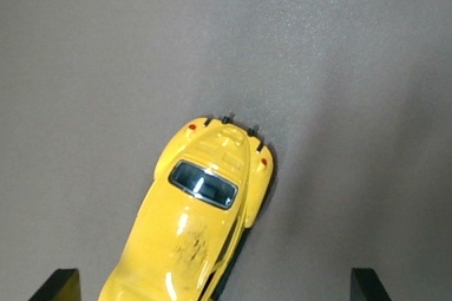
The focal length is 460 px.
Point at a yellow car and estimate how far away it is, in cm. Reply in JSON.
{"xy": [211, 178], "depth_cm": 17.8}
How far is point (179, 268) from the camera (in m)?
0.175
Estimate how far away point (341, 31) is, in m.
0.192
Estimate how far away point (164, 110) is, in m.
0.208
